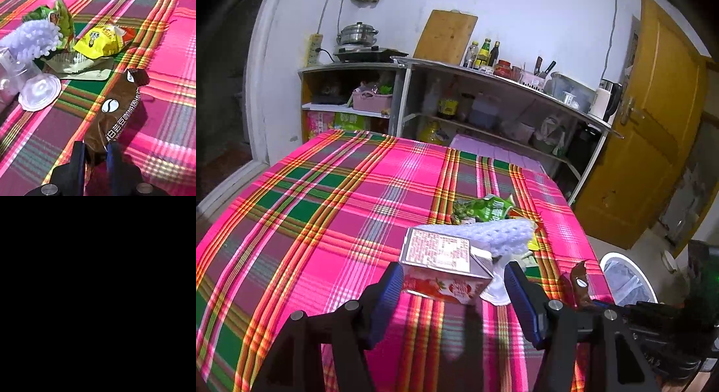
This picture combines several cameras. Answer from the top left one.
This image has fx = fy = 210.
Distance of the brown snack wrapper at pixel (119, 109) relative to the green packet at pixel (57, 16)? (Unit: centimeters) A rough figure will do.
12cm
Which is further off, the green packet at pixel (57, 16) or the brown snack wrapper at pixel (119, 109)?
the green packet
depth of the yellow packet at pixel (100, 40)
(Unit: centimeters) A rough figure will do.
21cm
